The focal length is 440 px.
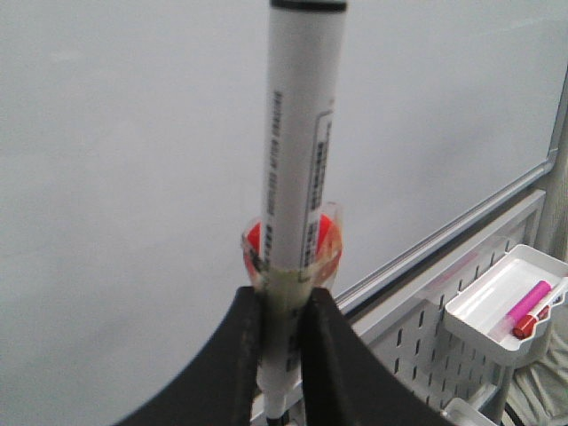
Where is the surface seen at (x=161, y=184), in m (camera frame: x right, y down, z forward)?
(-0.061, -0.005, 0.217)

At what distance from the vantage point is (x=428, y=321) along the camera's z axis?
509mm

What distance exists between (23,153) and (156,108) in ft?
0.188

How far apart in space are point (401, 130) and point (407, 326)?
9.41 inches

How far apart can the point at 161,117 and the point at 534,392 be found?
3.273ft

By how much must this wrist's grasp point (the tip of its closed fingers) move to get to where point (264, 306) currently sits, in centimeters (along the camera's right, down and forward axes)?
(-0.5, -0.3, 0.0)

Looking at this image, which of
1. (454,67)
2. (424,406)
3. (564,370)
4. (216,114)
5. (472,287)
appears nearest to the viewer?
(424,406)

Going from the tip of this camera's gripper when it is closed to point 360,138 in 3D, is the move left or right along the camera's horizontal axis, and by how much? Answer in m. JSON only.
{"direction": "right", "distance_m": 0.054}

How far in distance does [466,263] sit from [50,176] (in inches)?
18.12

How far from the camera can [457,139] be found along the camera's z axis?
40.2 centimetres

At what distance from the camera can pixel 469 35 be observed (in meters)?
0.357

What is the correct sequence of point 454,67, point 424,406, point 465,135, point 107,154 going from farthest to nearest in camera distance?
point 465,135
point 454,67
point 107,154
point 424,406

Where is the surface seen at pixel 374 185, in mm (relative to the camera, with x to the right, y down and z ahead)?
(70, -7, 339)

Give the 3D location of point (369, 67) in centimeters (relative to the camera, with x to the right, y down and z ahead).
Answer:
(5.6, -8.4, 29.0)

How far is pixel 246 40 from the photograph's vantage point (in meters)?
0.222

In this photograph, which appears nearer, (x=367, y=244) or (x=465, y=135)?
(x=367, y=244)

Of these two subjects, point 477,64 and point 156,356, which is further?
point 477,64

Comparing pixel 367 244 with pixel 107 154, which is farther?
pixel 367 244

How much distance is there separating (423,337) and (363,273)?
0.200 metres

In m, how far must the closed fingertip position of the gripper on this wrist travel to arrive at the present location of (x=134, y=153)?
0.122

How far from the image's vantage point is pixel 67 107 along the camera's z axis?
0.585 ft

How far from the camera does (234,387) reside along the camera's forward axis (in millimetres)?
71

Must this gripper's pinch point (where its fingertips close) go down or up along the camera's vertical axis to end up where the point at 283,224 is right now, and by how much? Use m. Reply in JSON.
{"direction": "up", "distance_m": 0.026}

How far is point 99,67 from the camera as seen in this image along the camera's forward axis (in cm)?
18.1

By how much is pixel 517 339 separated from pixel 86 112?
0.501m

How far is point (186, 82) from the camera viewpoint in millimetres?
208

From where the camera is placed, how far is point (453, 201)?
0.438m
